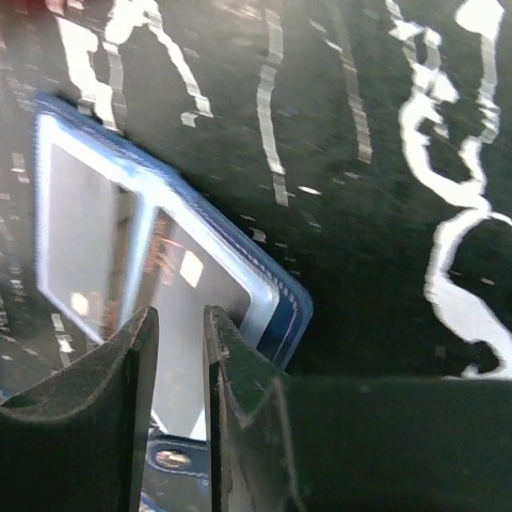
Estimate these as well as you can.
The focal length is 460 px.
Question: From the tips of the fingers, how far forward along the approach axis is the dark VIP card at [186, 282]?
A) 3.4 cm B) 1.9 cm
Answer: B)

